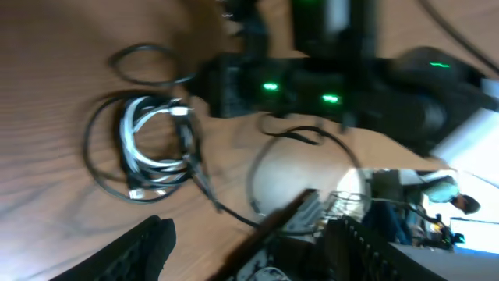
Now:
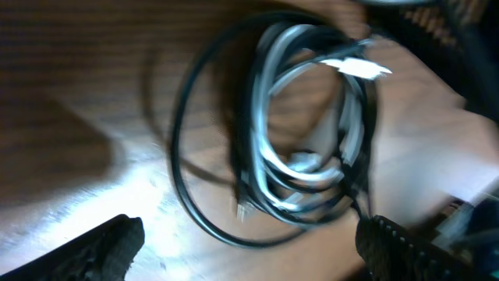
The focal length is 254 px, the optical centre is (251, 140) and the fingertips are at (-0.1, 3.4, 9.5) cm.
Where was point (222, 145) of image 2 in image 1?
[115, 159]
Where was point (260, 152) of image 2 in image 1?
[133, 156]
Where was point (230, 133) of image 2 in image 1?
[118, 152]
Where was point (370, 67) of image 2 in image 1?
[183, 111]
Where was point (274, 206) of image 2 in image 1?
[149, 184]
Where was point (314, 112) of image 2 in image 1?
[167, 138]
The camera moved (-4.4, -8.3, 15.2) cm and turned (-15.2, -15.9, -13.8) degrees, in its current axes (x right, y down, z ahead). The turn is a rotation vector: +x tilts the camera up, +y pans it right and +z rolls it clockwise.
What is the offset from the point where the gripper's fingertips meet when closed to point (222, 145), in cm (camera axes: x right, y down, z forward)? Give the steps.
Same point in image 1: (115, 159)
Lens distortion: small
Without the rotation = (115, 159) rotated by (15.2, 15.9, 13.8) degrees = (200, 70)
Disparity in y = 70 - 145 = -75 px
Pixels from centre = 70 - 140 = -70 px
Depth = (focal length * move down - pixels from centre * move ahead) / disparity = (254 * (-8.3) - (-70) * 15.2) / (-75) = (-2108.2 - (-1064)) / (-75) = -1044.2 / (-75) = 13.9 cm
Right of the camera = (x - centre x) * depth / focal length = (222 - 251) * 13.9 / 254 = -1.6 cm
Down from the camera = (y - centre y) * depth / focal length = (145 - 140) * 13.9 / 254 = 0.3 cm
From the fingertips = (right, down, depth) - fingertips = (-1.6, 0.3, 13.9) - (-0.1, 3.4, 9.5) = (-1.5, -3.1, 4.4) cm
Between the fingers? no
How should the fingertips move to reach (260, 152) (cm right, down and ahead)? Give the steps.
Same point in image 1: (133, 156)
Lens distortion: small
Without the rotation = (133, 156) rotated by (15.2, 15.9, 13.8) degrees = (216, 70)
Disparity in y = 70 - 152 = -82 px
Pixels from centre = 70 - 140 = -70 px
Depth = (focal length * move down - pixels from centre * move ahead) / disparity = (254 * (-8.3) - (-70) * 15.2) / (-82) = (-2108.2 - (-1064)) / (-82) = -1044.2 / (-82) = 12.7 cm
Right of the camera = (x - centre x) * depth / focal length = (260 - 251) * 12.7 / 254 = 0.5 cm
Down from the camera = (y - centre y) * depth / focal length = (152 - 140) * 12.7 / 254 = 0.6 cm
From the fingertips = (right, down, depth) - fingertips = (0.5, 0.6, 12.7) - (-0.1, 3.4, 9.5) = (0.6, -2.8, 3.2) cm
Between the fingers? no
